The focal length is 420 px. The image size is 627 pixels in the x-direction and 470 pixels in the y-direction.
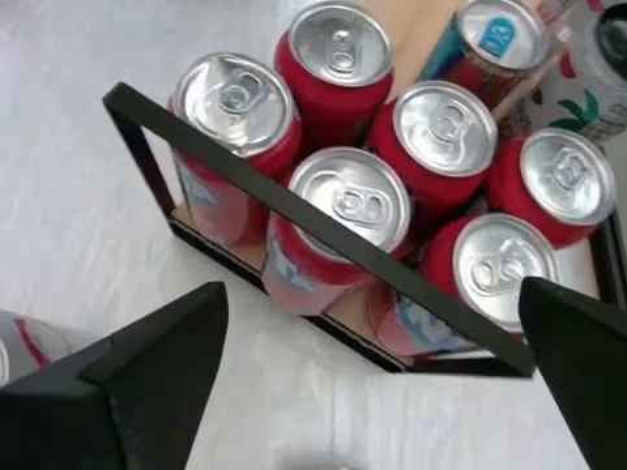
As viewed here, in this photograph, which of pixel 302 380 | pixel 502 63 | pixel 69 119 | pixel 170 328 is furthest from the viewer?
pixel 69 119

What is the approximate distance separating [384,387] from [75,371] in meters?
0.290

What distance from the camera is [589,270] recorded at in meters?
0.381

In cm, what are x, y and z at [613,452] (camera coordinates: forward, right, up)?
(7.6, 5.6, -4.1)

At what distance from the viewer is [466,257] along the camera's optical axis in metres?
0.192

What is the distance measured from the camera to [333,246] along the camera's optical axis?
0.542ft

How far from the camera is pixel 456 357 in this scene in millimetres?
217

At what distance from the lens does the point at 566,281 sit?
375 mm

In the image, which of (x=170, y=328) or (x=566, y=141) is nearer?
(x=170, y=328)

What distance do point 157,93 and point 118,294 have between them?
0.177 m

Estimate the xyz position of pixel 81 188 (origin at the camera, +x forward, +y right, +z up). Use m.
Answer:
(0.334, -0.179, 0.036)

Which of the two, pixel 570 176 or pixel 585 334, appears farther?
pixel 570 176

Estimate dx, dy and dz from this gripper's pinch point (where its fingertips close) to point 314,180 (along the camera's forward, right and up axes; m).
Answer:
(0.079, -0.015, 0.042)

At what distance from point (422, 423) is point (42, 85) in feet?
1.343

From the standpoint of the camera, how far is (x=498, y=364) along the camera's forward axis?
17.8cm

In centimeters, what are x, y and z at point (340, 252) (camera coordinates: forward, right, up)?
(16.5, 1.1, -0.7)

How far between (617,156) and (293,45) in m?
1.739

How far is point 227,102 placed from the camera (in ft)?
0.624

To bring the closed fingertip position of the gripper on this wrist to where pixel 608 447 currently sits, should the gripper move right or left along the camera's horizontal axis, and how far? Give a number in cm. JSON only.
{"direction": "right", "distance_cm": 4.1}

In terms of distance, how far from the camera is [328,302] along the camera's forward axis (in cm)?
23.7

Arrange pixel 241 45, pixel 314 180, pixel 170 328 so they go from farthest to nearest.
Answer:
pixel 241 45 → pixel 314 180 → pixel 170 328

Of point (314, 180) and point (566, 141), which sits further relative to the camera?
point (566, 141)

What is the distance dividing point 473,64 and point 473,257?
0.103 metres

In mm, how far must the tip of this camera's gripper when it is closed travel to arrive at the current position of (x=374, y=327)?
184

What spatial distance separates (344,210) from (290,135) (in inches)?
1.75

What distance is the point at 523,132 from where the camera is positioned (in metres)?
0.249

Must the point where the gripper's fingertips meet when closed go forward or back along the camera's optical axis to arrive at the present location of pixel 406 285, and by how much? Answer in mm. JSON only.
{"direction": "forward", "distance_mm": 58}
